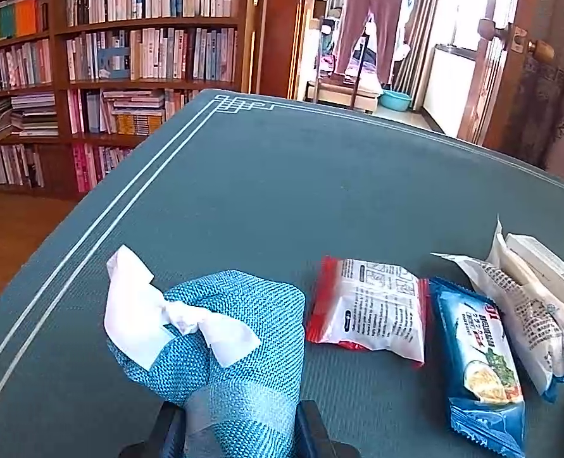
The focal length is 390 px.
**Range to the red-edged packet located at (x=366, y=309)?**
7.7 in

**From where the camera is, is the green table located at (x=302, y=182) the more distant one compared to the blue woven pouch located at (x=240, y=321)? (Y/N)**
Y

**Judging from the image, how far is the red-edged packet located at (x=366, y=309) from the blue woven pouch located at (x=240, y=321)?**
4.2 in

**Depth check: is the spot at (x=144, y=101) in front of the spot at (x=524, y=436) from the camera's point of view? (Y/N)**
N

